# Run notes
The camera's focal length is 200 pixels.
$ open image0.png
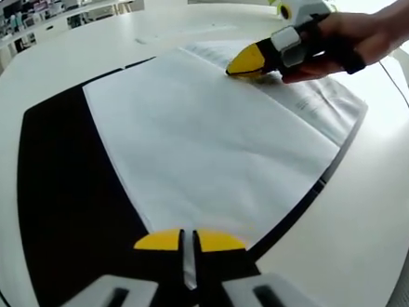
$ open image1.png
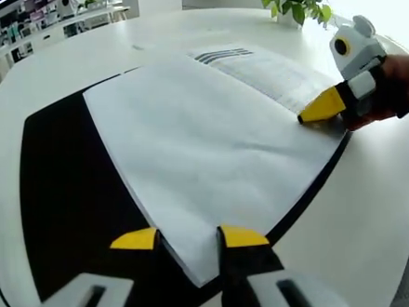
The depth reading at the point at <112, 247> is 3.4 in.
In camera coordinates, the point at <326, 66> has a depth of 14.3 in.
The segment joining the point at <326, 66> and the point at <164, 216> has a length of 18.2 in.
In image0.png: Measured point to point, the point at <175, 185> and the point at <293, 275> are 4.4 in apart.
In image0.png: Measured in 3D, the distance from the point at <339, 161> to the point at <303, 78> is 4.4 in.
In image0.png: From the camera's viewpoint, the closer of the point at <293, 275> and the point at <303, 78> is the point at <293, 275>.
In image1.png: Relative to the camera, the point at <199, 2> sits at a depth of 104.7 in.
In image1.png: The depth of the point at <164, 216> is 5.2 in.
